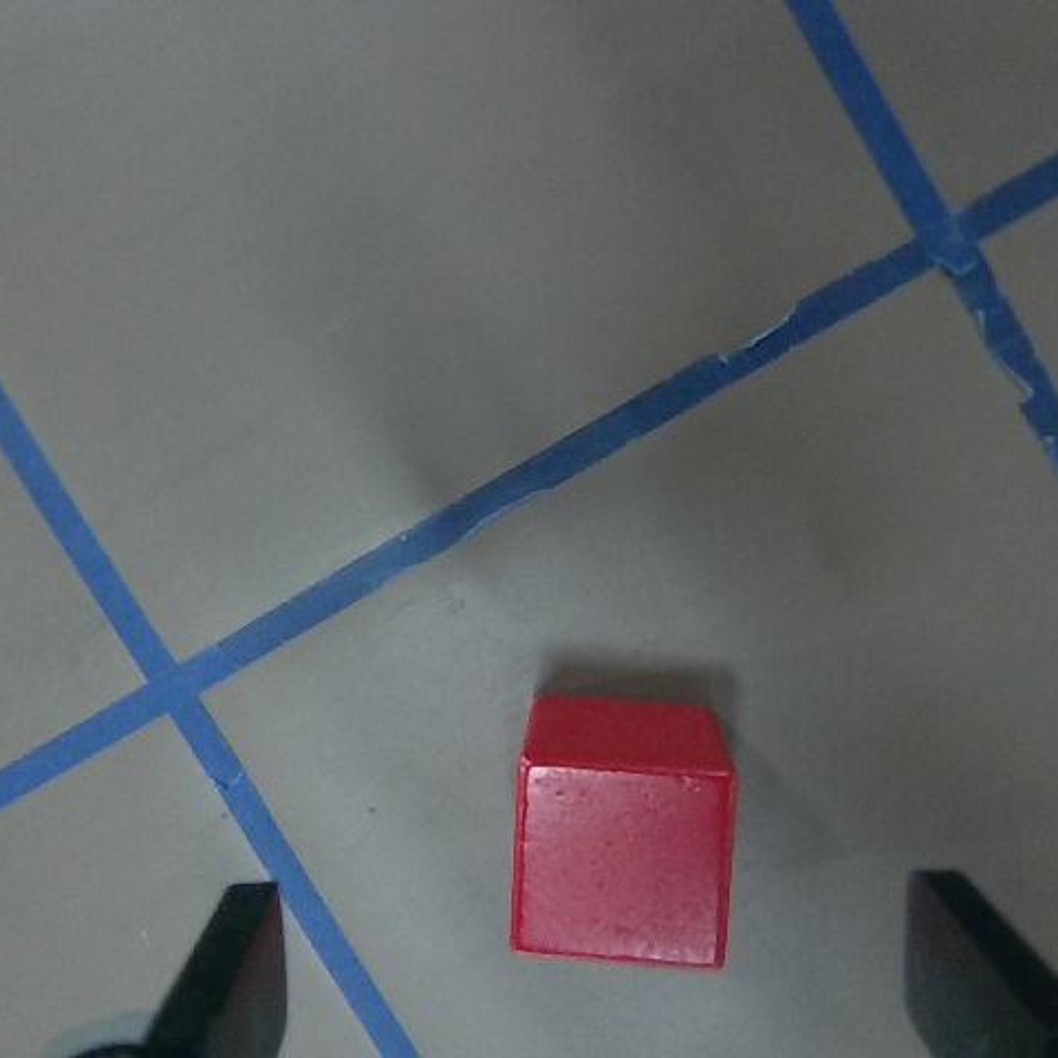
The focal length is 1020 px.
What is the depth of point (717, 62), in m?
0.238
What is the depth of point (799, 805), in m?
0.258
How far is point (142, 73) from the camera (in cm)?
24.9
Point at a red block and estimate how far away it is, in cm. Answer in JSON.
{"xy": [627, 783], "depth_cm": 21.4}
